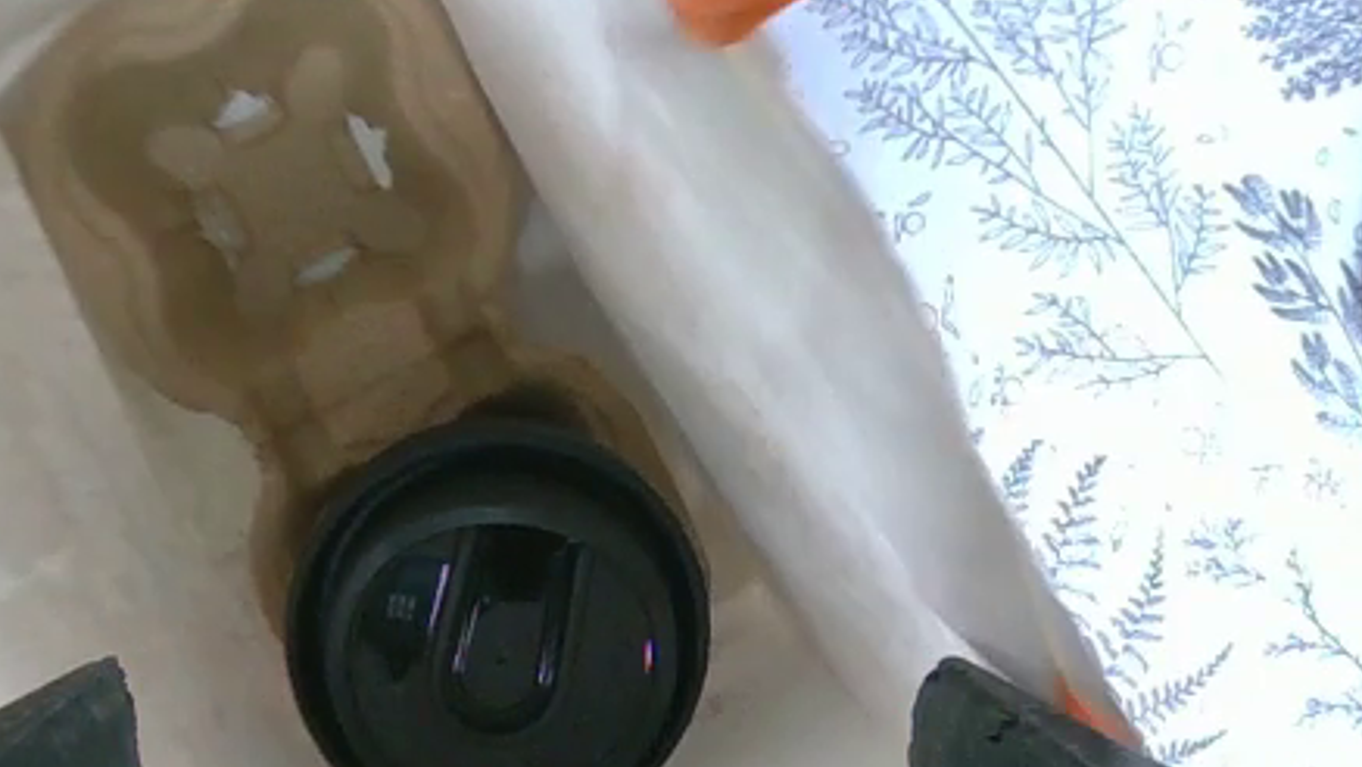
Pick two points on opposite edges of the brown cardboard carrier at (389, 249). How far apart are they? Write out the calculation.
True size: about 10.9 cm
Edge pixels: (139, 377), (525, 181)
Apparent size = sqrt((525 - 139)^2 + (377 - 181)^2) = 433 px
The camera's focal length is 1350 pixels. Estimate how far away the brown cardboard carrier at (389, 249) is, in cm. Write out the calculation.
Depth = focal length * true size / apparent size = 1350 * 10.9 / 433 = 34.0 cm
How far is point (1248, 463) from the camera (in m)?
0.39
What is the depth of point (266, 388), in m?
0.35
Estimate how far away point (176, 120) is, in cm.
33.5
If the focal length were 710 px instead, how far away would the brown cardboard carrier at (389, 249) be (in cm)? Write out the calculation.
Depth = focal length * true size / apparent size = 710 * 10.9 / 433 = 17.9 cm
